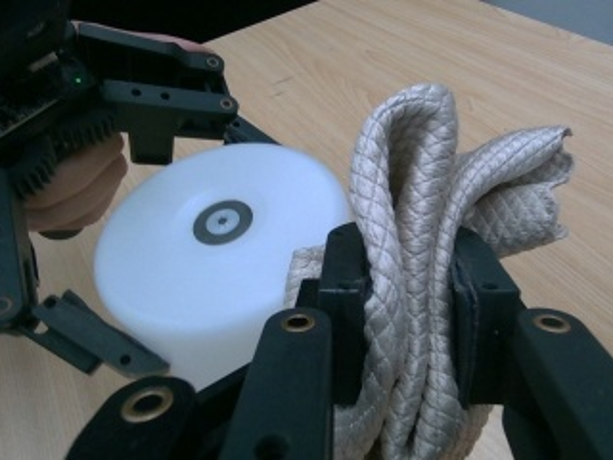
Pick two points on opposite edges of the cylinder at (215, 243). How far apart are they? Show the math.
True span: about 7.9 cm
Edges: (138, 338), (292, 150)
Span in the image = sqrt((292 - 138)^2 + (338 - 150)^2) = 243 px
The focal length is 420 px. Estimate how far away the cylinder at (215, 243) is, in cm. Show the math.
Depth = focal length * true span / span in the image = 420 * 7.9 / 243 = 13.7 cm
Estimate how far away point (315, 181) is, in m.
0.143
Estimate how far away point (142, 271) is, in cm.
12.5
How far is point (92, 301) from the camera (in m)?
0.262
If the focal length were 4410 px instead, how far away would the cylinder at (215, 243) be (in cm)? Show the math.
Depth = focal length * true span / span in the image = 4410 * 7.9 / 243 = 143.4 cm
